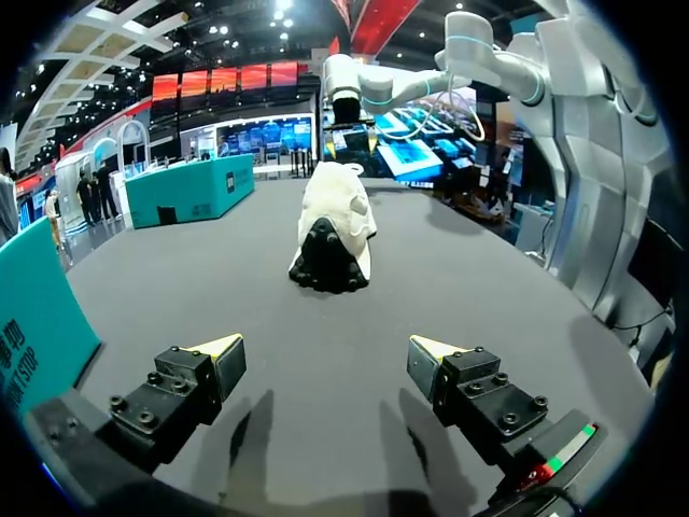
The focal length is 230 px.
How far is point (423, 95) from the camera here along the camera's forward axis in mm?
608

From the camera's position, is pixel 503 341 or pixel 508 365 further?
pixel 503 341

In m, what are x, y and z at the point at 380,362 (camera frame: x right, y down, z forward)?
(0.033, 0.078, 0.154)

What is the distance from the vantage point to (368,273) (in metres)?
0.26

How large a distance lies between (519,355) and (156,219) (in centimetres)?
72.7

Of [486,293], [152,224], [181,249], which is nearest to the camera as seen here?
[486,293]

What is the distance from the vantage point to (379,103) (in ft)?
1.96

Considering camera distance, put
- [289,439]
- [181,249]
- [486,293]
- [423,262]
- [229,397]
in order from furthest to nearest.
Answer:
[181,249] → [423,262] → [486,293] → [229,397] → [289,439]

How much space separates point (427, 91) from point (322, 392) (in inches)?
34.42

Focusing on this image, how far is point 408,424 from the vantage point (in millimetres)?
106

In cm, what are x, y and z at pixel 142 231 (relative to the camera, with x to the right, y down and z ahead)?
(-51.0, -6.8, 44.0)

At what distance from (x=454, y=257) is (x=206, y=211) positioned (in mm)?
520

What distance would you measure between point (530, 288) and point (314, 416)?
306mm

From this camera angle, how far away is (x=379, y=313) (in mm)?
206

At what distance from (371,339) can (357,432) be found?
0.267 feet

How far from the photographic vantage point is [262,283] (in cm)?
25.0

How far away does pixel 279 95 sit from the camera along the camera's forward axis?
4.14 metres

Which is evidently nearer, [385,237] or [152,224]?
[385,237]

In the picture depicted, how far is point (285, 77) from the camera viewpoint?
3.94 metres

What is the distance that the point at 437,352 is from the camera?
79 millimetres

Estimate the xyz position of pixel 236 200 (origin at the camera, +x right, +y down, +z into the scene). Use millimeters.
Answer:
(-285, -161, 599)

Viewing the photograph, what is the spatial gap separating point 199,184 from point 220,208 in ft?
0.26

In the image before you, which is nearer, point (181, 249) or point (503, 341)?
point (503, 341)
